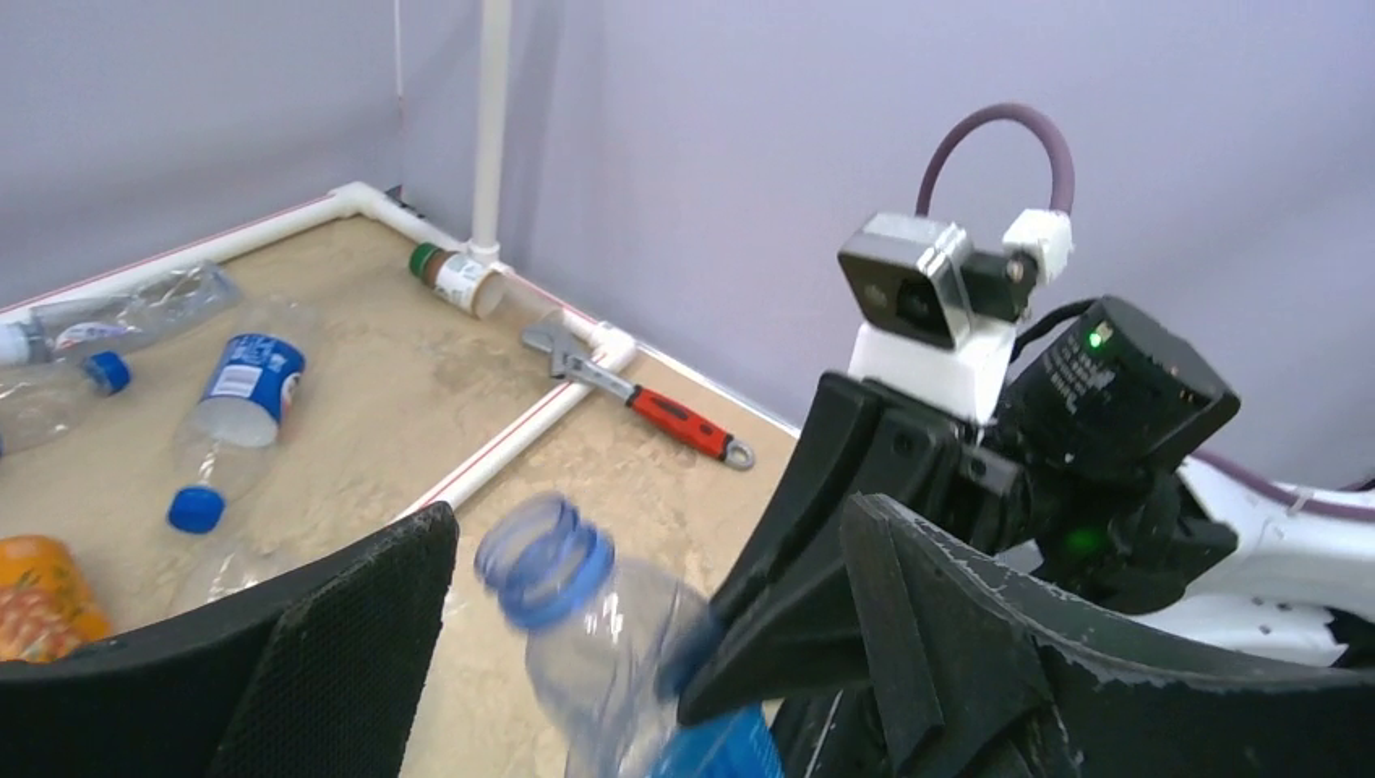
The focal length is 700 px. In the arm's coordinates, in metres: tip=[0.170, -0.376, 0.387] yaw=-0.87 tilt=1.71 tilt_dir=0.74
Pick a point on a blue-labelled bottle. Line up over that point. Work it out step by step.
Blue-labelled bottle: pixel (613, 619)
Where the gripper would land: (605, 682)
Gap right in the picture ≈ -0.001 m
Gap up in the picture ≈ 0.009 m
Picture right, in the arm's axes = (cos(yaw), sin(yaw)) = (cos(-0.87), sin(-0.87)) = (0.645, -0.764)
Picture up, in the arm's axes = (-sin(yaw), cos(yaw)) = (0.764, 0.645)
Move = gap right × picture right + gap up × picture up = -0.001 × (0.645, -0.764) + 0.009 × (0.764, 0.645) = (0.006, 0.007) m
New position = tip + move = (0.170, -0.376) + (0.006, 0.007) = (0.176, -0.369) m
Distance to move = √(0.006² + 0.007²) = 0.009 m
Lined up before the move (within 0.02 m)? 0.009 < 0.02, so yes
